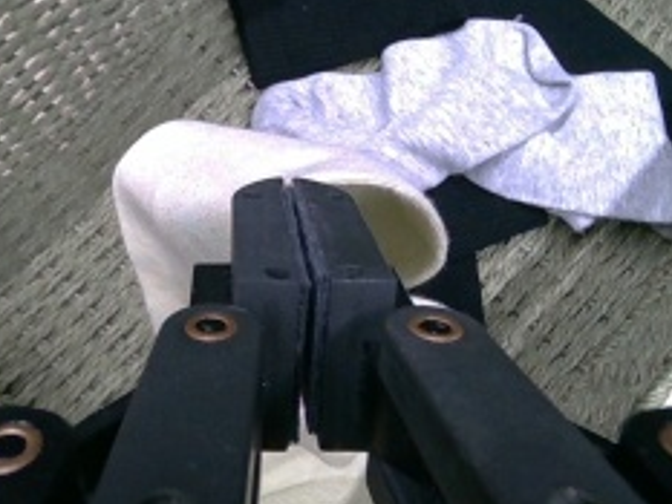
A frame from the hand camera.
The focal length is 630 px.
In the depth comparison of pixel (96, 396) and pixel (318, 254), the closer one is pixel (318, 254).
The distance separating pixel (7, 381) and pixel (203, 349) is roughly 23.8 centimeters.
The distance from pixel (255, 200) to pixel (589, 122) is 21.2 centimeters.
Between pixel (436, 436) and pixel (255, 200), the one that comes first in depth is pixel (436, 436).
